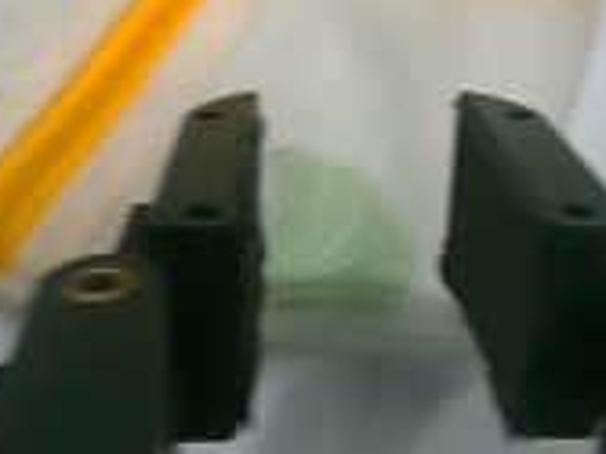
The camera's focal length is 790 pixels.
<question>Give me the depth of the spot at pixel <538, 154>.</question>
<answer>I'd say 88 millimetres.</answer>
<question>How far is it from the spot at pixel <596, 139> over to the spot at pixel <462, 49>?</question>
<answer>Around 33 millimetres.</answer>
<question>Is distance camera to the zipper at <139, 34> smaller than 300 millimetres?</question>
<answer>yes</answer>
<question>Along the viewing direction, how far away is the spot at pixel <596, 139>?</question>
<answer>It's about 151 millimetres away.</answer>
